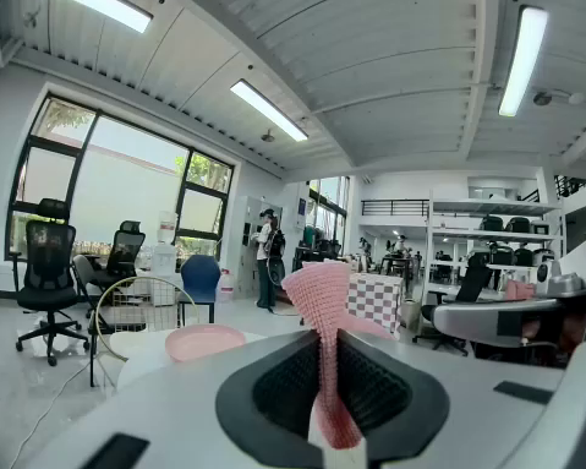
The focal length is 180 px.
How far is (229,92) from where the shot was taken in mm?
2022

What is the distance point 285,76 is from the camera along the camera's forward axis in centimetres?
159.4

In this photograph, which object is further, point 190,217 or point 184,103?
point 190,217

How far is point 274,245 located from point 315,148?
72.42 inches

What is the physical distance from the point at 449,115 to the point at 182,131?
12.300ft

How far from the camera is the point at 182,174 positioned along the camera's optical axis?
9.461ft

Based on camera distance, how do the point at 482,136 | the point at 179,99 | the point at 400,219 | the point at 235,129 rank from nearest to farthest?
the point at 482,136
the point at 179,99
the point at 235,129
the point at 400,219

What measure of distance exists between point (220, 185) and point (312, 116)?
2187 millimetres

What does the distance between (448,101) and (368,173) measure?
5.756 ft

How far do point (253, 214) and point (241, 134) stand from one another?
1.41 meters

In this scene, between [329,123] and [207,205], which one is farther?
[207,205]

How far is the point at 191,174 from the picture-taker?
3.02m

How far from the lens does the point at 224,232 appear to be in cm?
342.4

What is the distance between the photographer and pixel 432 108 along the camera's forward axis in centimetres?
157.0

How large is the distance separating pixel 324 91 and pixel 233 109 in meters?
1.33

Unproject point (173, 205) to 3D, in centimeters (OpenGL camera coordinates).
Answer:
(-196.0, 47.6, -281.4)

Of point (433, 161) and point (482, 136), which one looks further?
point (433, 161)

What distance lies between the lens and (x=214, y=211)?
3.41 meters

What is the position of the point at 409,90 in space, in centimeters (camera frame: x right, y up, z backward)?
(116.5, 155.4, -142.5)

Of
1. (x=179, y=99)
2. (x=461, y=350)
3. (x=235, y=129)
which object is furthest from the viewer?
(x=235, y=129)

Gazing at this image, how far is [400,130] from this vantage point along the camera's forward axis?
2.13 metres

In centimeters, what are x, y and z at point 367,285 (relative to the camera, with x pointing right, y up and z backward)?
(70.1, -49.4, -162.7)

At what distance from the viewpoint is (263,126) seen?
8.888 feet
